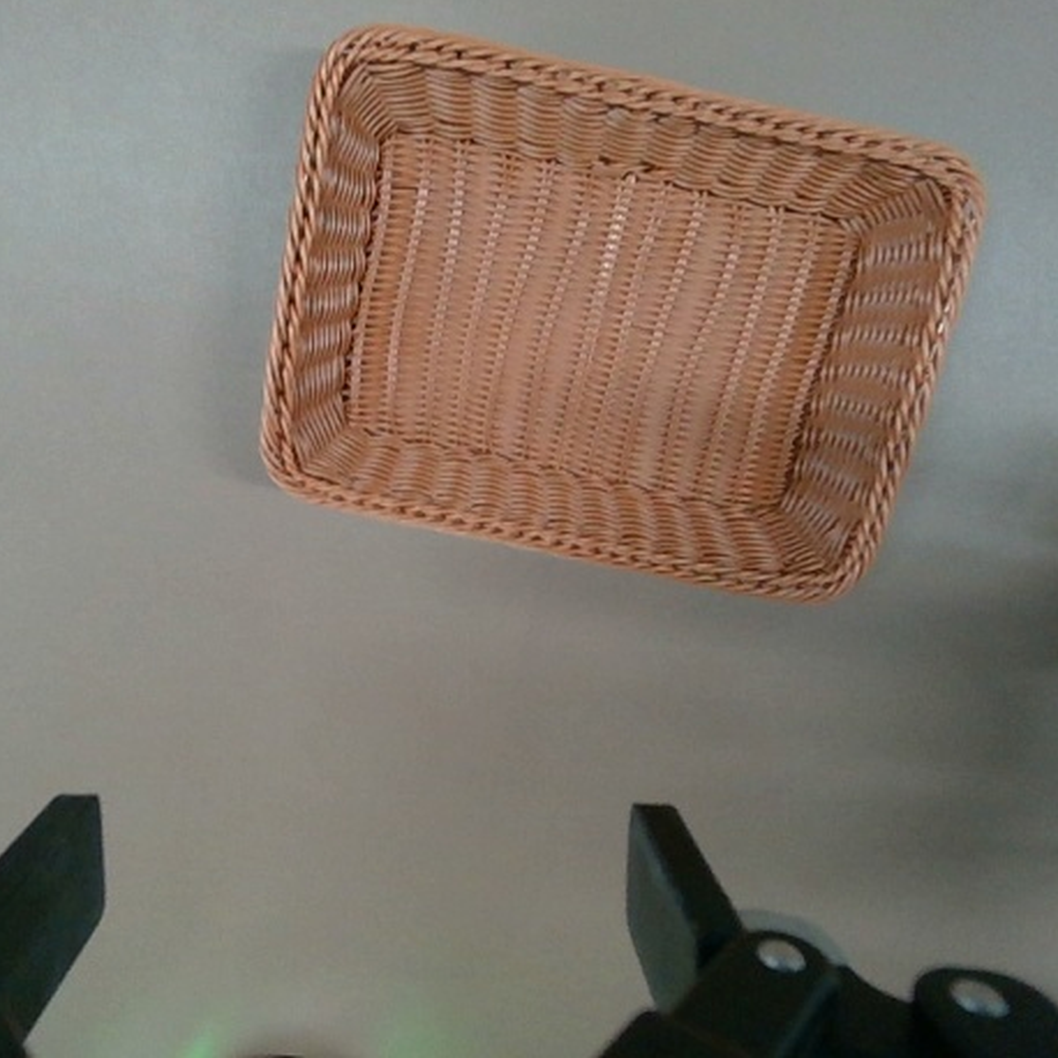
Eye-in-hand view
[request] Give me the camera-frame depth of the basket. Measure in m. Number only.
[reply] 0.522
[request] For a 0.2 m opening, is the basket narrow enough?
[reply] No
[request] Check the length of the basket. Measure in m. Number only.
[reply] 0.342
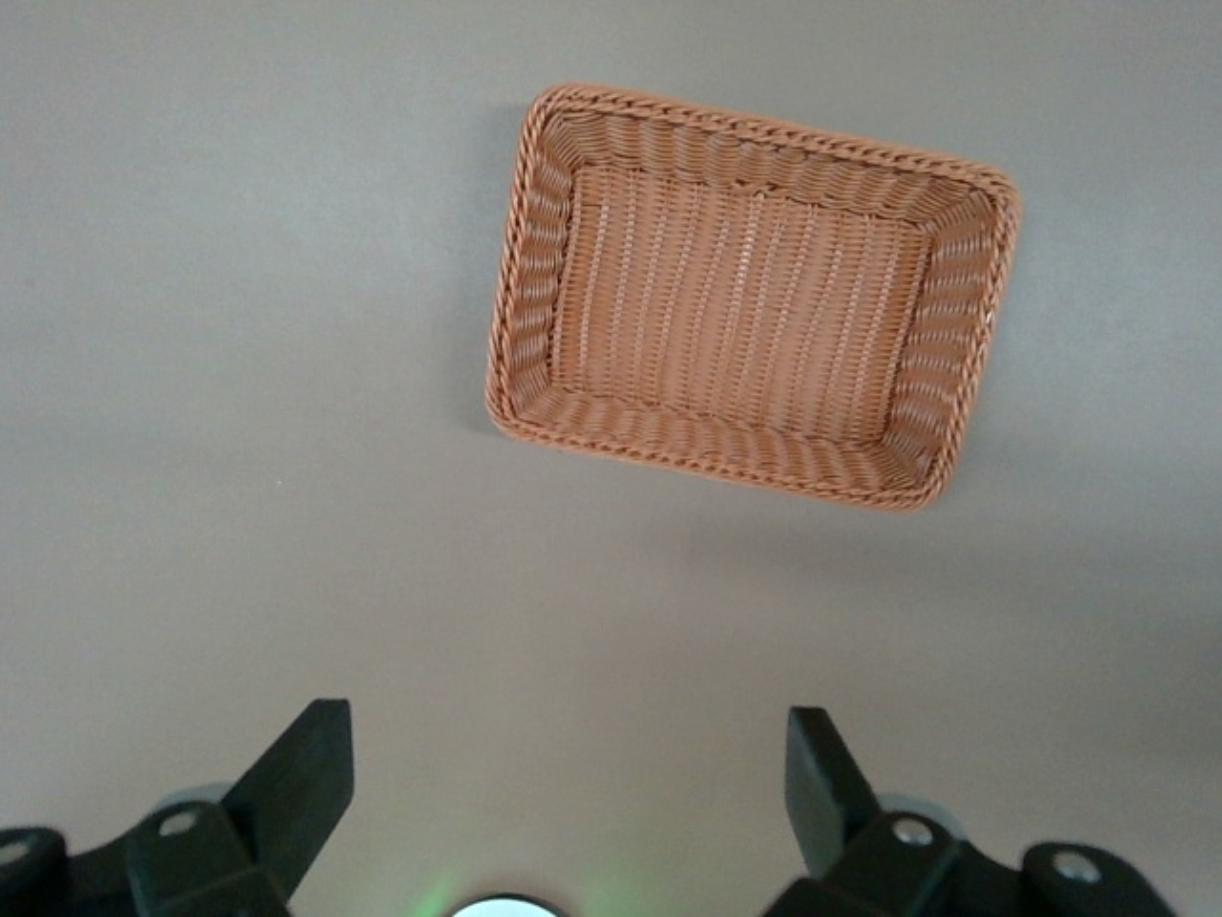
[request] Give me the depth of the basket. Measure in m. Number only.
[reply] 0.572
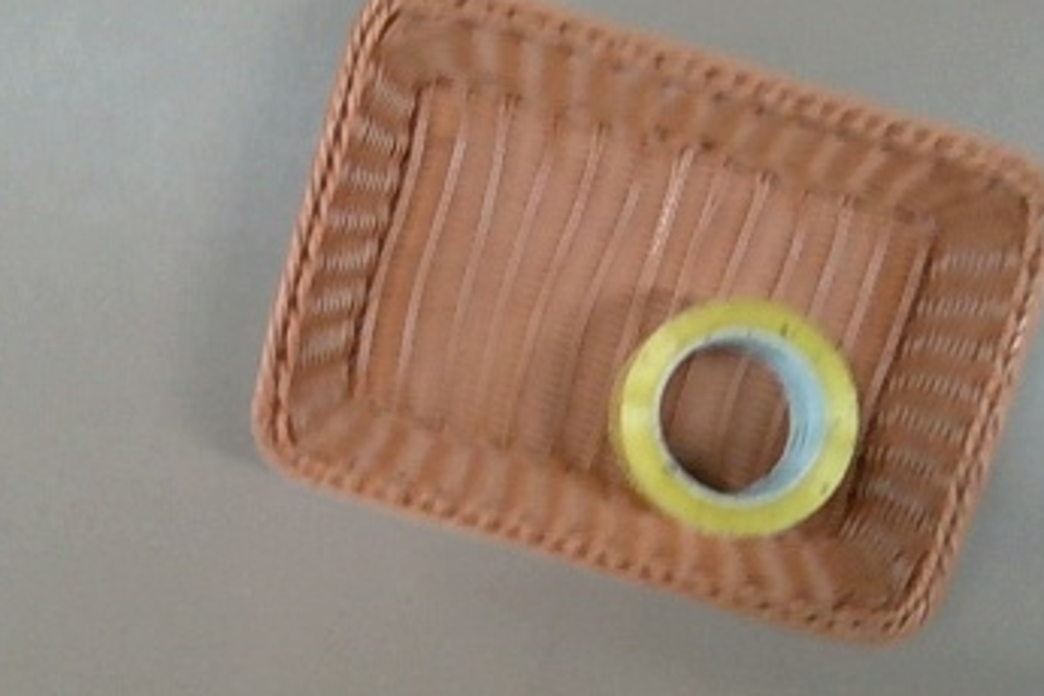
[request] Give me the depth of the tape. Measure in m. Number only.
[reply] 0.558
